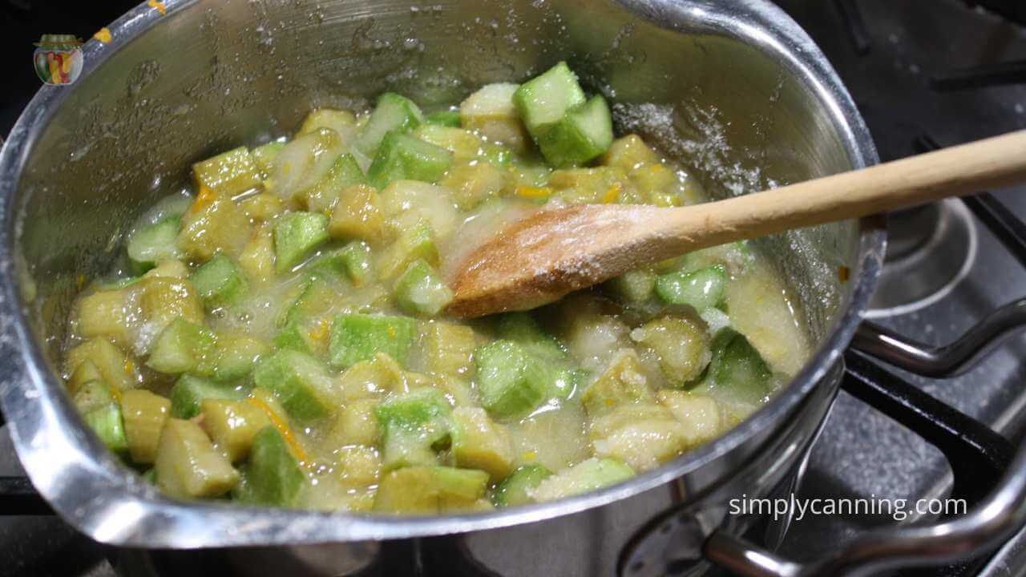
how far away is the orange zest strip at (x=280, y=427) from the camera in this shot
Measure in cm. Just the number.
34.8
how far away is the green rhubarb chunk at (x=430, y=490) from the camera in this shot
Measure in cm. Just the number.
32.6
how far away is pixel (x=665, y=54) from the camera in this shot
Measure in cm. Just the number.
40.7
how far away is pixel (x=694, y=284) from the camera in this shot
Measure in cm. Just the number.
38.4
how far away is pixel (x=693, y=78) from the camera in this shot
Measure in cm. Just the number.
40.8
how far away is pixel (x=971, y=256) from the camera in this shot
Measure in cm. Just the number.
45.2
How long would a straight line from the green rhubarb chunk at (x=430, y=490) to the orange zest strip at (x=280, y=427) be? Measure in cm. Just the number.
4.7
